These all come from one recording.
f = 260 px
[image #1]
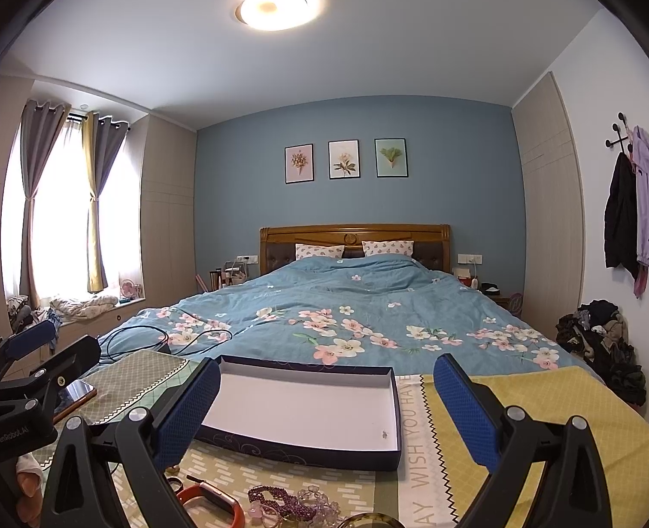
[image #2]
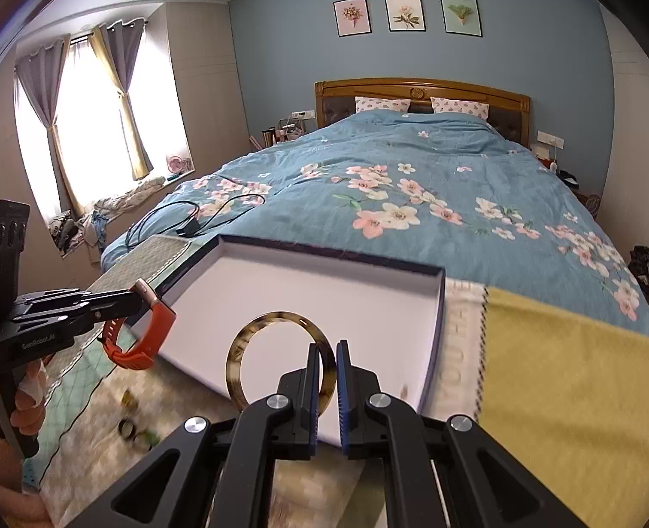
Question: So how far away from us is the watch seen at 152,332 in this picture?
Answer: Approximately 0.13 metres

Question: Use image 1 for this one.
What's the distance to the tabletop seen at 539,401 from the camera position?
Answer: Approximately 0.25 metres

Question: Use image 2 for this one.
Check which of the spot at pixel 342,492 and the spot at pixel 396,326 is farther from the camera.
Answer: The spot at pixel 396,326

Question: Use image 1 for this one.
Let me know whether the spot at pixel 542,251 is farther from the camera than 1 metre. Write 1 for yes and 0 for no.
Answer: 1

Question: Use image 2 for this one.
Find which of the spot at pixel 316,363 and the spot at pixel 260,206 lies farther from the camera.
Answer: The spot at pixel 260,206

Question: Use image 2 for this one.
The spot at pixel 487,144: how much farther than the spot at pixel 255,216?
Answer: Approximately 0.67 metres

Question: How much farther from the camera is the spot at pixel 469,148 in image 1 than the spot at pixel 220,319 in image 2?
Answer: 1.86 metres

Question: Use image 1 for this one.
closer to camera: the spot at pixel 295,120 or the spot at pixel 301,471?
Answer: The spot at pixel 301,471

